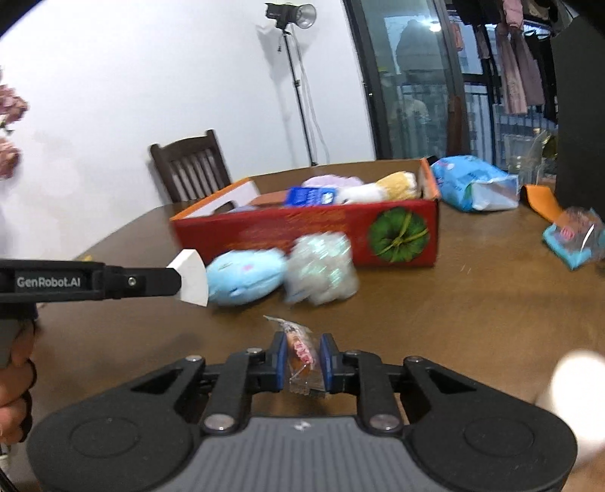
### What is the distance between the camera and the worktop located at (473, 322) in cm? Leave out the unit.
18.7

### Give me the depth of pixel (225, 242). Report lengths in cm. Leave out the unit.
32.8

